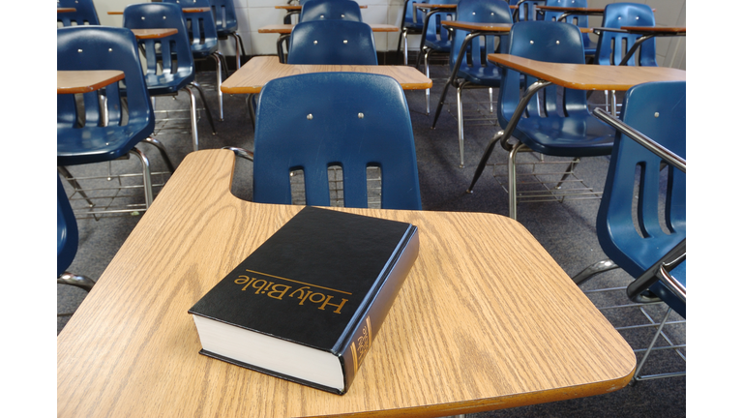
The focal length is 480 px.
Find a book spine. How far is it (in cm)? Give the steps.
Position in the image: (378, 309)
Edges: (341, 394), (417, 229)
Size in pixels = √((417 − 341)² + (394 − 229)²) = 182 px
Real size ≈ 17.2 cm
Depth = focal length × real size / size in pixels = 480 × 17.2 / 182 = 45.4 cm
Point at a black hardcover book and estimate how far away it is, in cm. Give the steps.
Position in the image: (309, 298)
Edges: (210, 356), (417, 232)
Size in pixels = √((417 − 210)² + (356 − 232)²) = 241 px
Real size ≈ 22.5 cm
Depth = focal length × real size / size in pixels = 480 × 22.5 / 241 = 44.8 cm
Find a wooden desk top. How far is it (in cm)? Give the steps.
Position in the image: (278, 69)
Edges: (222, 84), (429, 78)
Size in pixels = √((429 − 222)² + (84 − 78)²) = 207 px
Real size ≈ 67.0 cm
Depth = focal length × real size / size in pixels = 480 × 67.0 / 207 = 155.4 cm
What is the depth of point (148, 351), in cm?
45.5
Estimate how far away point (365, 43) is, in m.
1.79
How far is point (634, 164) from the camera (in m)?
1.06
